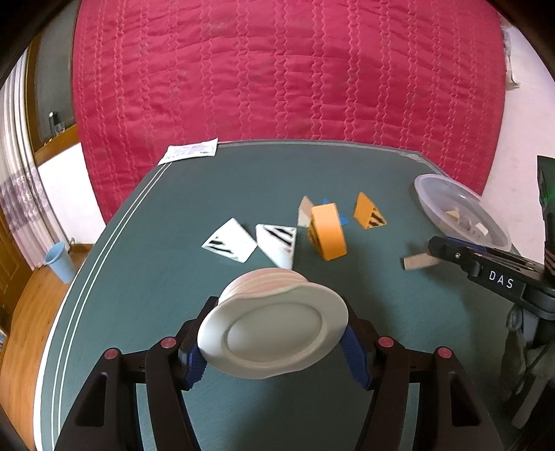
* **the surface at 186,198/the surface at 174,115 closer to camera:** The surface at 186,198
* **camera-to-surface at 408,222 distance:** 0.279 meters
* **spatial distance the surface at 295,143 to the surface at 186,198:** 0.330 meters
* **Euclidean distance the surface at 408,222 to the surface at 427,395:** 0.285 meters
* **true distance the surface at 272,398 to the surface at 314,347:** 0.074 meters
